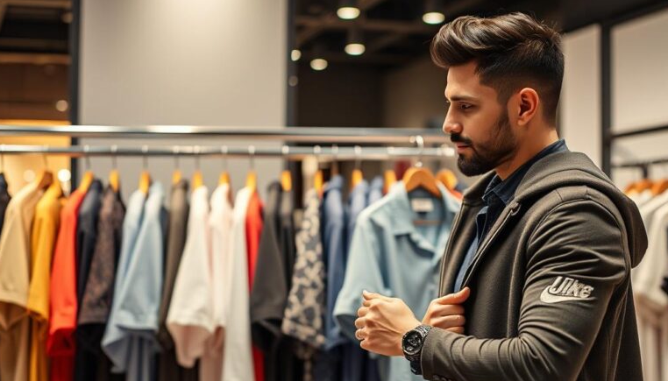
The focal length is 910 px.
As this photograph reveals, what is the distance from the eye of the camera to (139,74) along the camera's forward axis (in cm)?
373

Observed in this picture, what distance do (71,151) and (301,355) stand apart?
1.04 m

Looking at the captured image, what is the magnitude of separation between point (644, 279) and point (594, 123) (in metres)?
1.96

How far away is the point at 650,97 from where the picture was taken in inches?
193

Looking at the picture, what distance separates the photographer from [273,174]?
3740mm

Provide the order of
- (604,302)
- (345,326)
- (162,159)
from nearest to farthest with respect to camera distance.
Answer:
(604,302) < (345,326) < (162,159)

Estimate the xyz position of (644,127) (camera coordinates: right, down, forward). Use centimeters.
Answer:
(155, -31, 451)

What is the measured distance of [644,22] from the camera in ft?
16.2

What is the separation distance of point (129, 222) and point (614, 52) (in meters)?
3.33

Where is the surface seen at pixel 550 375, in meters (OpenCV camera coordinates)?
(0.34, 0.29, 1.41)

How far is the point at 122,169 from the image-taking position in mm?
3628

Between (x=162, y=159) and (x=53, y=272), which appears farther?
(x=162, y=159)

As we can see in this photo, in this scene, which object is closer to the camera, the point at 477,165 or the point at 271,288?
the point at 477,165

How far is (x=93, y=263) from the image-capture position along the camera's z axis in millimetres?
2827

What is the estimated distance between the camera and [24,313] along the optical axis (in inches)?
110

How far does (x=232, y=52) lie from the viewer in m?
3.80

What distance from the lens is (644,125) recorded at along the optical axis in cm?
489

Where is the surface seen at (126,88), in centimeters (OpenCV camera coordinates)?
(-83, -41, 372)

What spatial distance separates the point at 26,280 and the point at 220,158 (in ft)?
3.57

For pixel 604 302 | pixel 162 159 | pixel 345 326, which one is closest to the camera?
pixel 604 302

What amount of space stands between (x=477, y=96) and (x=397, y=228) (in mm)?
1225

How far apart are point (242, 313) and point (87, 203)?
0.61 m

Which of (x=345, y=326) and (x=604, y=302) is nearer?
(x=604, y=302)
